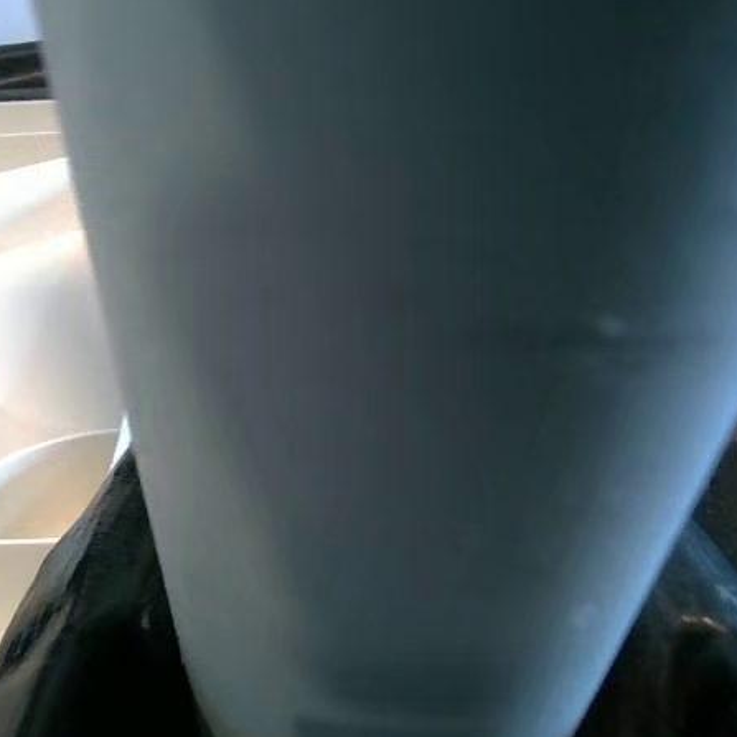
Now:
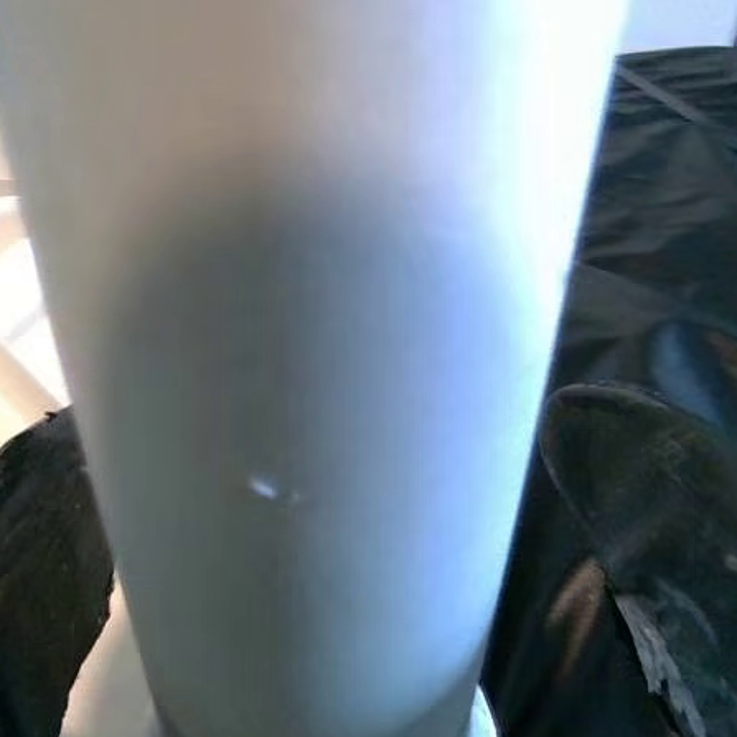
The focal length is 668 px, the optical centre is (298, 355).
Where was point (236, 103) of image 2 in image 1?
out of view
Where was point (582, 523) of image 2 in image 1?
on the gripper
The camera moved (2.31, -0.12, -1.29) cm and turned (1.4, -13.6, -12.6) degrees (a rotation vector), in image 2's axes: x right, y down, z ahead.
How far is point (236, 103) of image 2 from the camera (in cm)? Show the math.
Match in image 1: out of view, so can't triangulate
Depth by eye ≈ 4.2 cm
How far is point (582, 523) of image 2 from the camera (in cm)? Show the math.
Match in image 1: it moves with the camera, so can't triangulate
Depth by eye ≈ 8.7 cm
